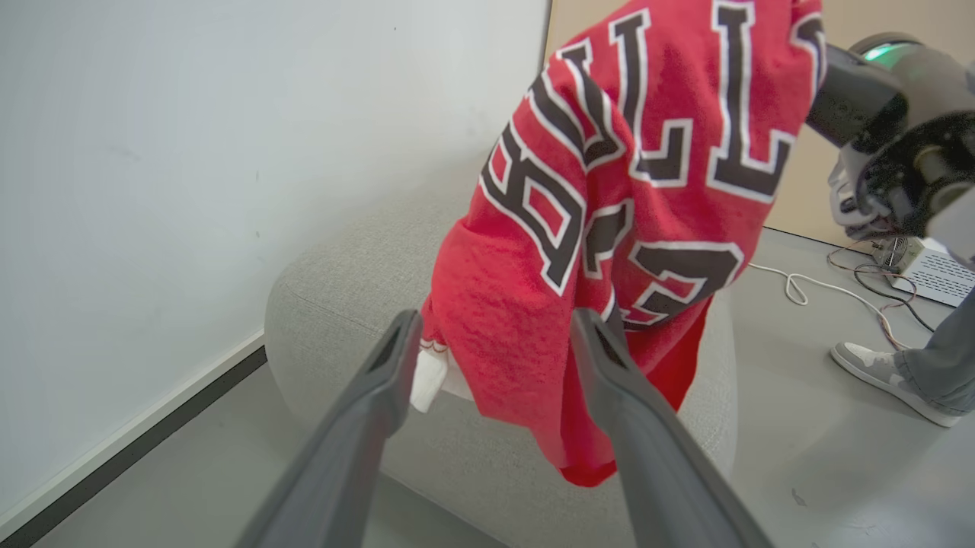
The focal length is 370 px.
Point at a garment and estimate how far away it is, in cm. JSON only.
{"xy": [611, 225], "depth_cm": 12.7}
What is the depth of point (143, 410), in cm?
55.6
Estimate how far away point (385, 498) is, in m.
0.562
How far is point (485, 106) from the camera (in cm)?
119.5
